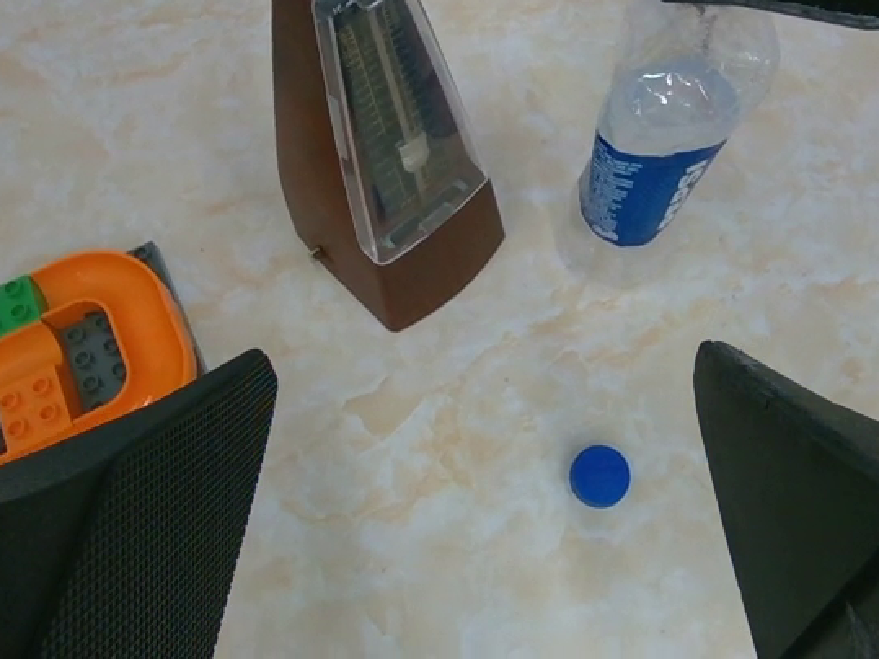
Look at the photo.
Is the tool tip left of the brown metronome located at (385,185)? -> No.
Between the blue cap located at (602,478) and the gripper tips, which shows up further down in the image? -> In the image, the blue cap located at (602,478) appears further down.
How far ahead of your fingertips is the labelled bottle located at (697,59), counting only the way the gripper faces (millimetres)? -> Still 145 mm.
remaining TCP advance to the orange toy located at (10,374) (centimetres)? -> 11.0 cm from the fingertips.
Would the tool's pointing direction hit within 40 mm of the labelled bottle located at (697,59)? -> No.
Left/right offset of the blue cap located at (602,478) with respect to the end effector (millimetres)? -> It's 58 mm to the right.
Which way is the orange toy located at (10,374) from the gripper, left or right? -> The orange toy located at (10,374)? left.
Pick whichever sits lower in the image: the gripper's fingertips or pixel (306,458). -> In the image, pixel (306,458) appears lower than the gripper's fingertips.
